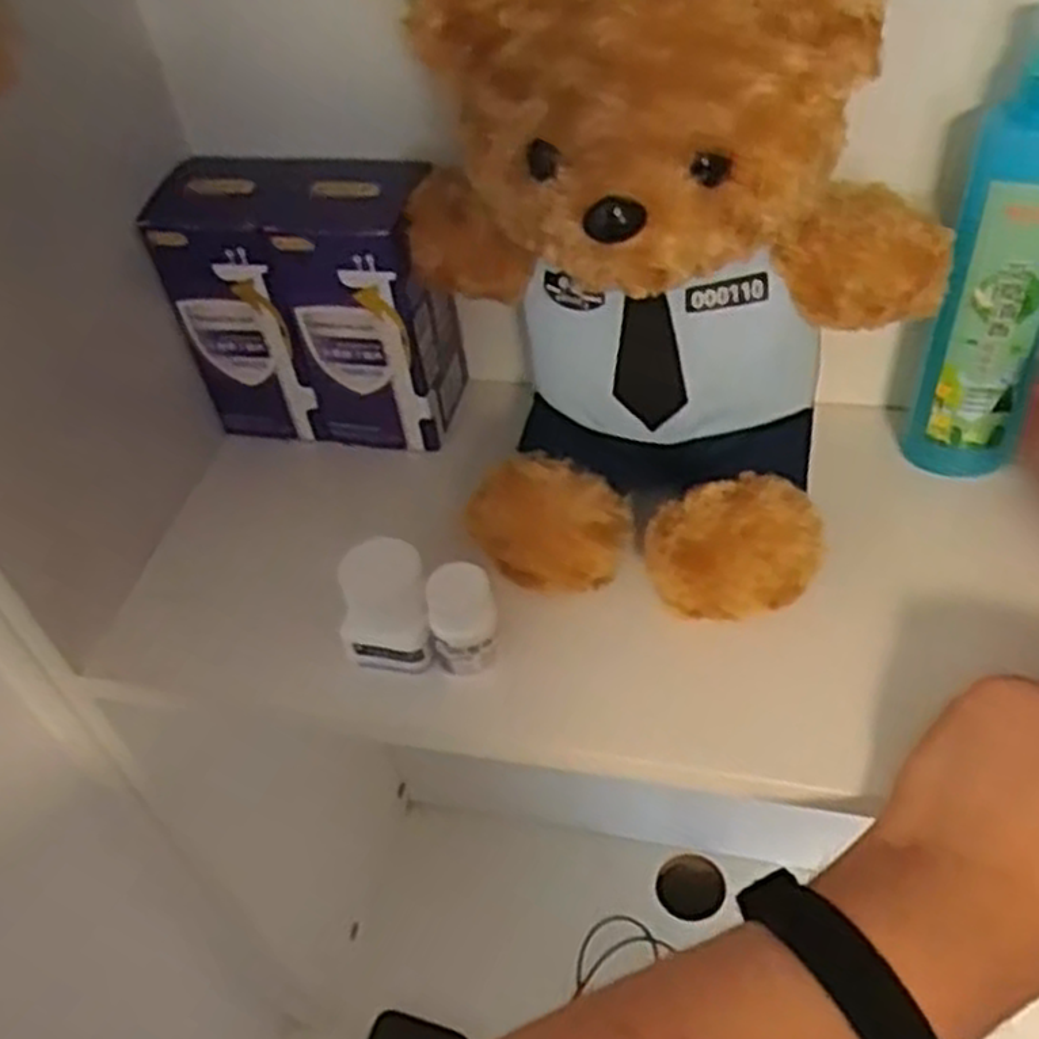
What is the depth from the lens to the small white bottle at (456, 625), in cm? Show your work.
Opposite edges: (450, 563), (475, 673)
Real size across the view: about 4.6 cm
Apparent size = sqrt((475 - 450)^2 + (673 - 563)^2) = 113 px
Focal length: about 1020 px
Distance from the camera = focal length * real size / apparent size = 1020 * 4.6 / 113 = 41.5 cm
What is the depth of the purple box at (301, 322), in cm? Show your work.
Opposite edges: (169, 303), (455, 303)
Real size across the view: about 13.9 cm
Apparent size = 455 - 169 = 286 px
Distance from the camera = focal length * real size / apparent size = 1020 * 13.9 / 286 = 49.6 cm
